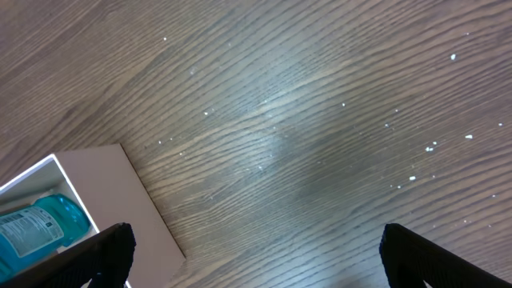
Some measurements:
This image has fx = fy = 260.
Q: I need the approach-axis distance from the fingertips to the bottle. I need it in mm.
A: Close to 176mm.
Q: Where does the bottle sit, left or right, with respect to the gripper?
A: I'm going with left.
